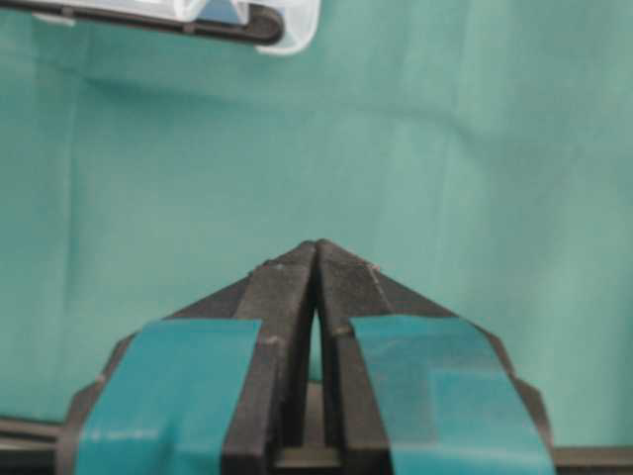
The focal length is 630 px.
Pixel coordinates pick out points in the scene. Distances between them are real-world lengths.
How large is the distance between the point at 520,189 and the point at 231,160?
197 mm

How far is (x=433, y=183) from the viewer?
426 mm

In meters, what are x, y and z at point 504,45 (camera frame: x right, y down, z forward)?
(0.132, -0.125, 0.418)

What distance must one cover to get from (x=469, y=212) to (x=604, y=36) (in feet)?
0.486

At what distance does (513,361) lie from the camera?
0.090 meters

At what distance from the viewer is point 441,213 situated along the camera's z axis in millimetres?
428

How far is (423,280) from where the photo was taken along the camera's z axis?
0.452 ft

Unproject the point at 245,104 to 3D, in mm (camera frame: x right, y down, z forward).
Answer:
(-40, -85, 415)

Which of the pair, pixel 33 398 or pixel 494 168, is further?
pixel 494 168

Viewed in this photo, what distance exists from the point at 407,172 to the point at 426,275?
29.7cm

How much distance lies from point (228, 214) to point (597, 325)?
269mm

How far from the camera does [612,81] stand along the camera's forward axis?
42.4 centimetres

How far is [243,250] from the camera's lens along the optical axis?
0.425 metres

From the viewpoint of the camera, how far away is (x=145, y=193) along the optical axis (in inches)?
16.48

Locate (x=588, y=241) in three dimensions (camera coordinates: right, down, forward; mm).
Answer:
(196, 6, 435)

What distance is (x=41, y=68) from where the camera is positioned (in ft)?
1.339

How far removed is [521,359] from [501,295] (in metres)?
0.026

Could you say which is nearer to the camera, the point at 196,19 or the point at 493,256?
the point at 196,19

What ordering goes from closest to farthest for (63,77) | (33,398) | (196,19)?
(33,398) < (196,19) < (63,77)

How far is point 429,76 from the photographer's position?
0.418m

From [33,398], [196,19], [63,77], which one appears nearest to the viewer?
[33,398]

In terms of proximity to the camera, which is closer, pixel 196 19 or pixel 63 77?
pixel 196 19

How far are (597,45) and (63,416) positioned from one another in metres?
0.430
